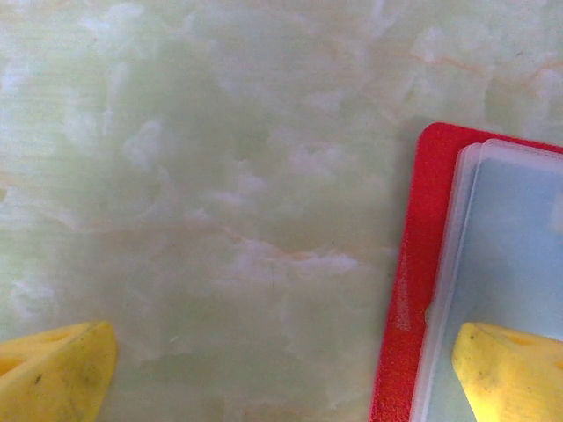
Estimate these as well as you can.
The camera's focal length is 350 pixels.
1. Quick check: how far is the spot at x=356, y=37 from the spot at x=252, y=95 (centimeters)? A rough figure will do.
4 centimetres
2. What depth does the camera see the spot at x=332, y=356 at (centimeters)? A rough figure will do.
10 centimetres
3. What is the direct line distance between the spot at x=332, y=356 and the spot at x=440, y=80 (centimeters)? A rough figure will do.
9 centimetres
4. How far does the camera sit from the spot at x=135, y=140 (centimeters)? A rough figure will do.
10 centimetres
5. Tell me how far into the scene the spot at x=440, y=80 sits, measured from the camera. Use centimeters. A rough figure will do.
11 centimetres
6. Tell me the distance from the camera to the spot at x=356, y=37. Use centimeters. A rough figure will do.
11 centimetres
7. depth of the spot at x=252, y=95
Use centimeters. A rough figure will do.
10 centimetres
